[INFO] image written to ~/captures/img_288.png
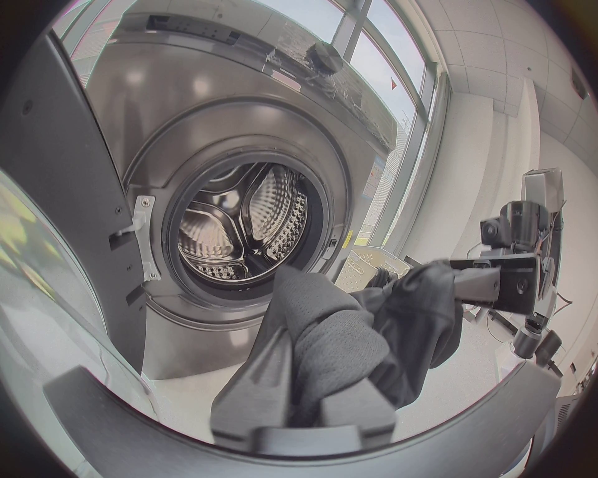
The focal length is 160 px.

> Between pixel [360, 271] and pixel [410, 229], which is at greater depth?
Looks like pixel [410, 229].
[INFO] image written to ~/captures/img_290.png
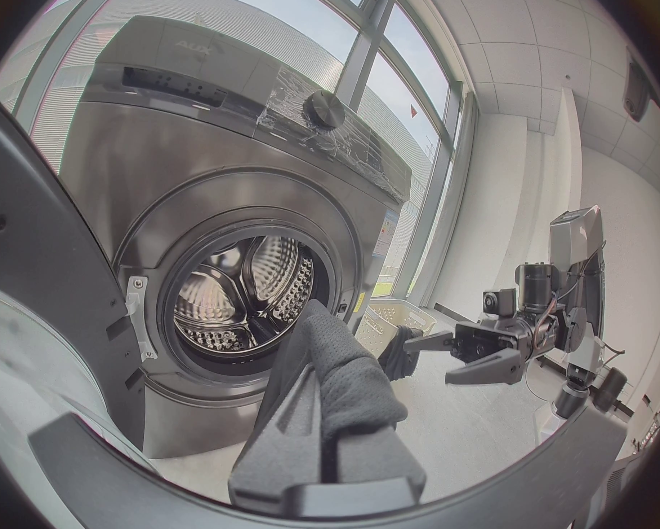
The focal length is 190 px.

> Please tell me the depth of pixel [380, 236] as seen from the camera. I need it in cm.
The depth is 41.8 cm.
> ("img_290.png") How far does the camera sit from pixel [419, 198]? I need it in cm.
Roughly 176.2 cm.
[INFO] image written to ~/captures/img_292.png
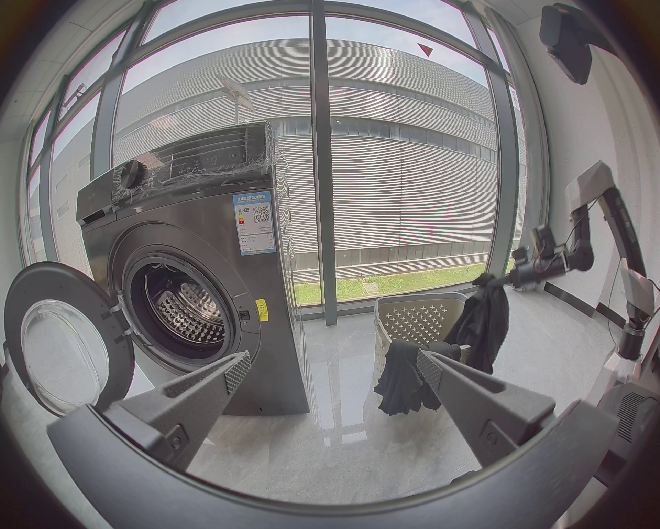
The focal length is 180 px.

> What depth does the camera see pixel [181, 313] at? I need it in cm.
Looks like 49.3 cm.
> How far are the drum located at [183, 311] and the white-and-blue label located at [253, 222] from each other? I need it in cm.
48.9 cm
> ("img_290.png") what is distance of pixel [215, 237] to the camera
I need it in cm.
The camera is 20.5 cm from pixel [215, 237].
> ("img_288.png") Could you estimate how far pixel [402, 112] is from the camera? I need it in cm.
I'd say 123.2 cm.
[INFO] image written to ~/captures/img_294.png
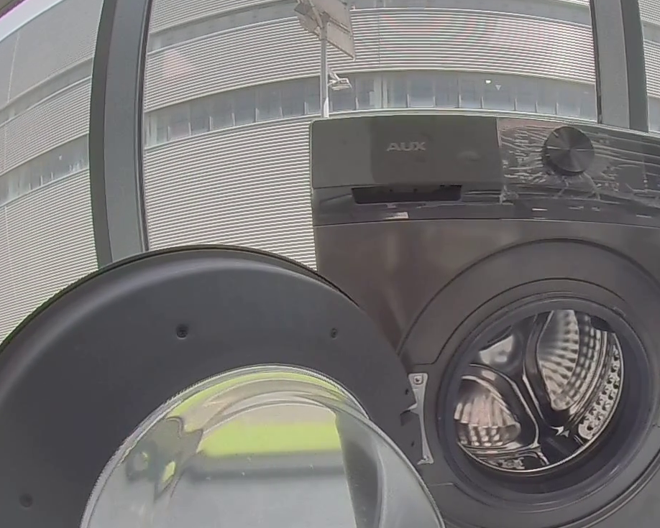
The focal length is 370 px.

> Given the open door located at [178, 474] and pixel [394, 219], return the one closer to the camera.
The open door located at [178, 474], it seems.
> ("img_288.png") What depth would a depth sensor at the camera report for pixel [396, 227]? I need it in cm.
Somewhere near 185.5 cm.
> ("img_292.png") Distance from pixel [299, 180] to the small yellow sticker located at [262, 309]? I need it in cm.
Somewhere around 71.0 cm.
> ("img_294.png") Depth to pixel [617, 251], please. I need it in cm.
Approximately 37.9 cm.
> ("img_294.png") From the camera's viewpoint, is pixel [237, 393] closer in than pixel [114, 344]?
no
